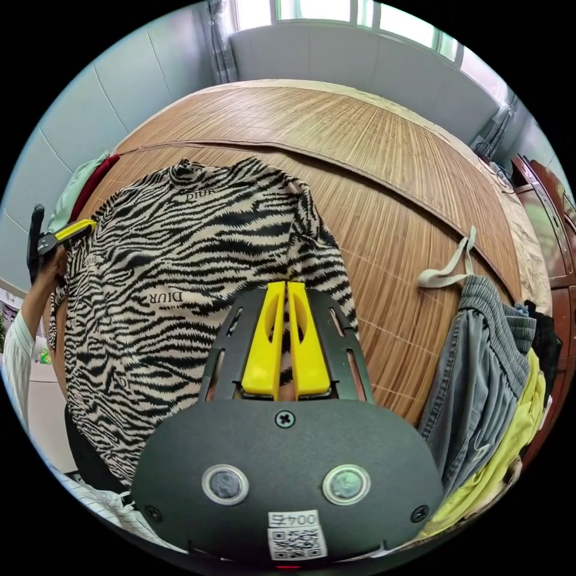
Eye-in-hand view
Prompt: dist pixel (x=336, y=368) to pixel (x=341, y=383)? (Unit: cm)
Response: 0.7 centimetres

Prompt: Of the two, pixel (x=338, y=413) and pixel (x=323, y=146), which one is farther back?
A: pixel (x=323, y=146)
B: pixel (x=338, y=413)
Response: A

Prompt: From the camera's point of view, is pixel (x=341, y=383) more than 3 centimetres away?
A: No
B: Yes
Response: B

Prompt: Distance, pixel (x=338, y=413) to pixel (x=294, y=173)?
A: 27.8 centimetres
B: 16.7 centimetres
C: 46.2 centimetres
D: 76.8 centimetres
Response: A

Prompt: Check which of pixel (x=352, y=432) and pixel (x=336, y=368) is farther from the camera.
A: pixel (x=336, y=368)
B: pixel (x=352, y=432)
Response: A

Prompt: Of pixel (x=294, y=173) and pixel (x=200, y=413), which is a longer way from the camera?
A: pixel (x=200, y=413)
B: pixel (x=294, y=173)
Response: B

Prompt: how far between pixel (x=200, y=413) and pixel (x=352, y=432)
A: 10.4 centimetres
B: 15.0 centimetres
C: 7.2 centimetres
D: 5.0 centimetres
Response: D

